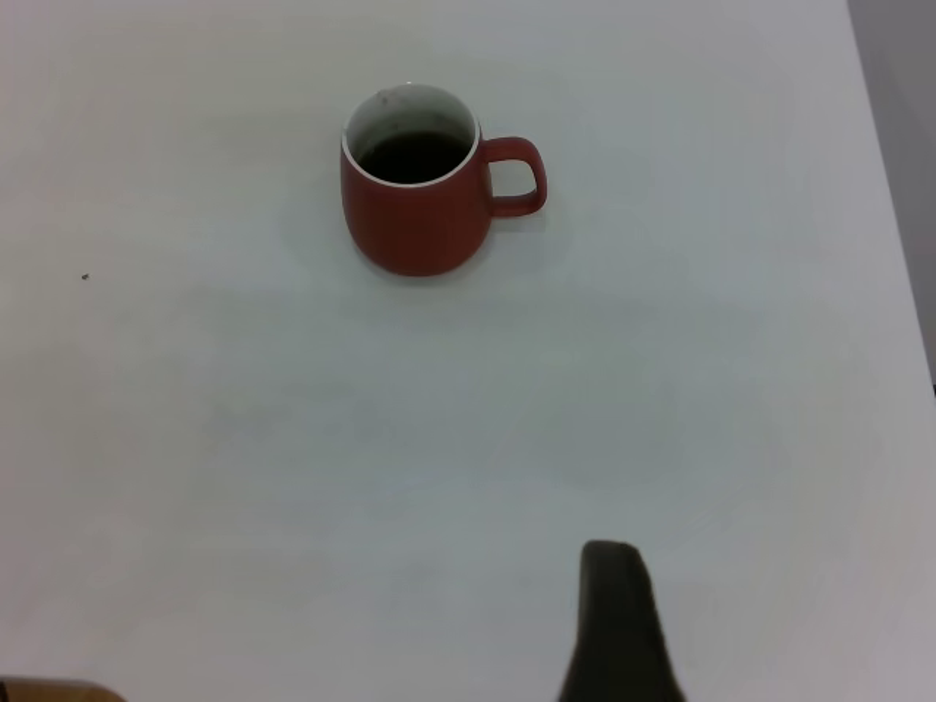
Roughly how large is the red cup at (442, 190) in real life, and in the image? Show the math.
Physical span ≈ 11.0 cm
Edge pixels: (375, 95), (480, 244)
Apparent span = sqrt((480 - 375)^2 + (244 - 95)^2) = 182 px
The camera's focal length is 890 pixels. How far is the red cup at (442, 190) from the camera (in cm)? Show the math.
Distance = focal length * physical span / apparent span = 890 * 11.0 / 182 = 53.8 cm
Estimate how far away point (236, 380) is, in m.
0.522
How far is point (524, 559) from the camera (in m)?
0.475
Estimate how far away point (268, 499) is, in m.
0.488
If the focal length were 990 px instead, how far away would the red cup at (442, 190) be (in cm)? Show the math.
Distance = focal length * physical span / apparent span = 990 * 11.0 / 182 = 59.8 cm
